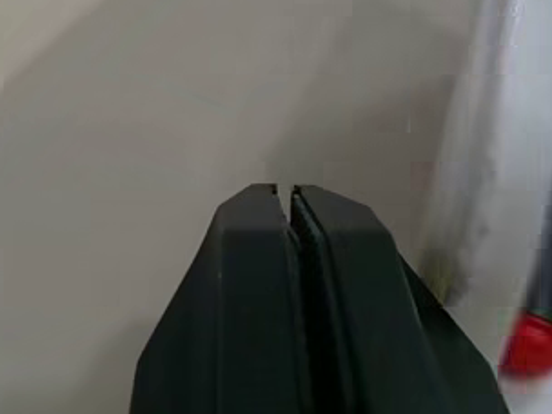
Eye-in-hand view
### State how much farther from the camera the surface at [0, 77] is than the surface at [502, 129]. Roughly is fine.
Subtracting the depth of the surface at [502, 129] from that of the surface at [0, 77] gives 7 inches.

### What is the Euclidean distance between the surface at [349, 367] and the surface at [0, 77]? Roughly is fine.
The 3D distance between the surface at [349, 367] and the surface at [0, 77] comes to 10 inches.

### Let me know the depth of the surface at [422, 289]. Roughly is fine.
The distance from the camera to the surface at [422, 289] is 3 inches.

